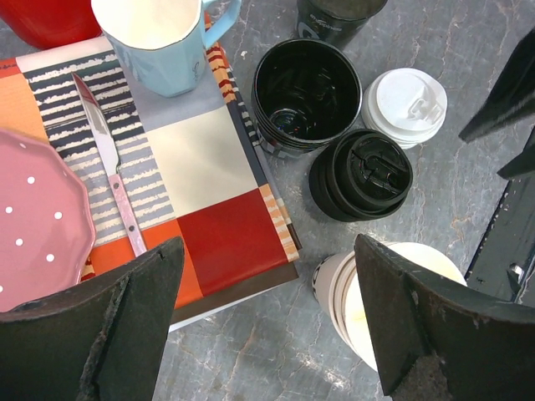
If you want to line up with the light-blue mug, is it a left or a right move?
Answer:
left
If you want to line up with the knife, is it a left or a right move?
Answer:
left
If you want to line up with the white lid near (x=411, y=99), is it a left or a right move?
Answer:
right
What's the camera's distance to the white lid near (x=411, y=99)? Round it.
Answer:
~14 inches
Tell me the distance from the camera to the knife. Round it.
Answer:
~13 inches
